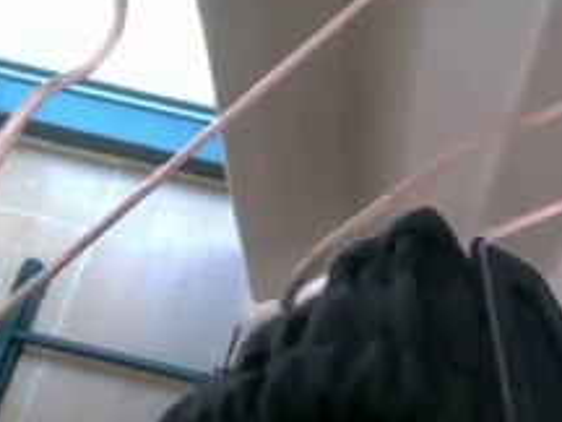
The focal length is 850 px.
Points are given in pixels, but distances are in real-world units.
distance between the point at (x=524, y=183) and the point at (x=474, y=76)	7.1 inches
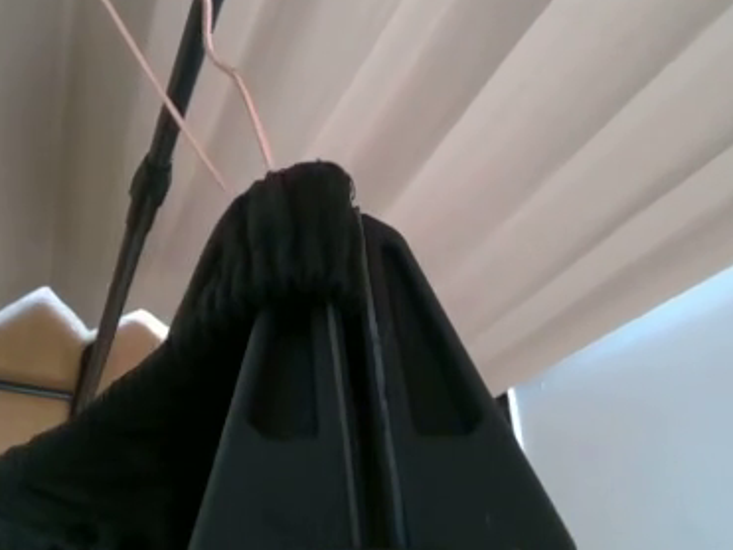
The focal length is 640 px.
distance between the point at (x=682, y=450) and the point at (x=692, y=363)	6.0 inches
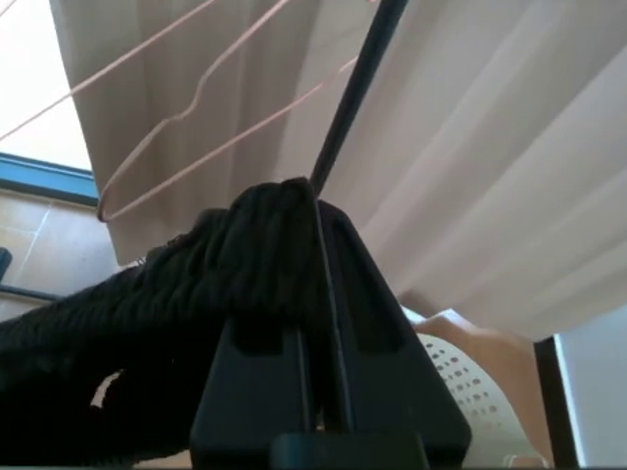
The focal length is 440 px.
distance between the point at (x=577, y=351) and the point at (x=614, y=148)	33.1 inches
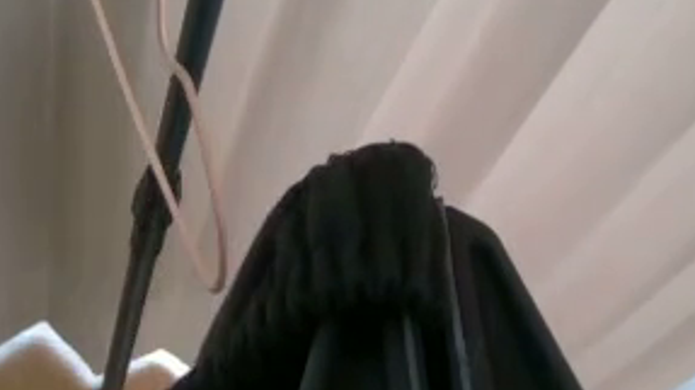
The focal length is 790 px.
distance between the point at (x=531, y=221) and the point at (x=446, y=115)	8.6 inches
